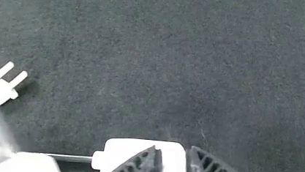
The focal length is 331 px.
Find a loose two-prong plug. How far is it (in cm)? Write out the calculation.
Position in the image: (1, 83)
Edge pixels: (0, 68), (13, 98)
Span in the image = sqrt((13 - 0)^2 + (98 - 68)^2) = 33 px
True span ≈ 2.1 cm
Distance from the camera = focal length * true span / span in the image = 331 * 2.1 / 33 = 21.1 cm
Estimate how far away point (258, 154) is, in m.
0.217
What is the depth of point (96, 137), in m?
0.221
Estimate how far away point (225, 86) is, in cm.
23.4
